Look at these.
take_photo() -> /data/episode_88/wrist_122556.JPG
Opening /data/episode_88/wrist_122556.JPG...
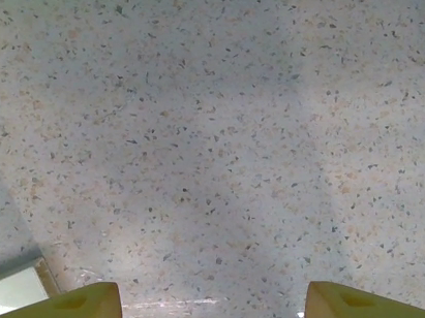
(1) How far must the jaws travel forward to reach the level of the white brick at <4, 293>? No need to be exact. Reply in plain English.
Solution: Approx. 3 in.
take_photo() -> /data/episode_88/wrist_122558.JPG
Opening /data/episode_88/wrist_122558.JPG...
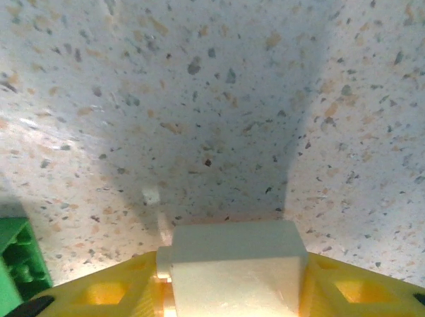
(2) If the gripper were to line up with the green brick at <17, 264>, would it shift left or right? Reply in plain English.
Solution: left
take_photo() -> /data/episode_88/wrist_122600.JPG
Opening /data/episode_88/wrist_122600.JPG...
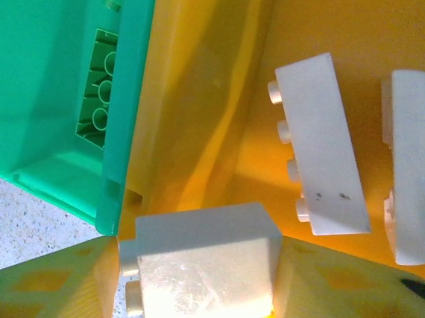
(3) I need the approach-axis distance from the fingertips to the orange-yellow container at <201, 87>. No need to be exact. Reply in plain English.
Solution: Approx. 1 in.
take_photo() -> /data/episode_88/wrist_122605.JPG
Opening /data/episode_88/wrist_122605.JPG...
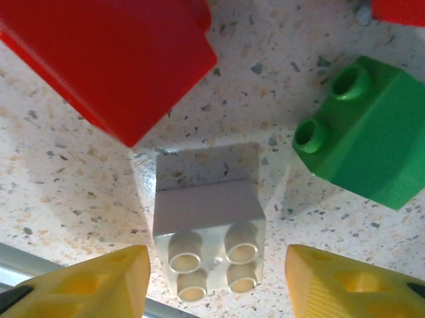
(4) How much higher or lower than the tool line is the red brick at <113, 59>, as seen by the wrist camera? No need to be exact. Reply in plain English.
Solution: Go 3 in up.
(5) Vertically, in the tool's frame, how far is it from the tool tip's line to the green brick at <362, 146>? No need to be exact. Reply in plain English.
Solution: About 2 in up.
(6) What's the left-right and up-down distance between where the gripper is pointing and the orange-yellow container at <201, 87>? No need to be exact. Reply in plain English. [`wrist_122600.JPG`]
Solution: 0 in right and 2 in up.
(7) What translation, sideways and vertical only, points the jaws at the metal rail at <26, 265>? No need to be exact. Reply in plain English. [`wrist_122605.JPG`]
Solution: Shift it 3 in left and 0 in down.
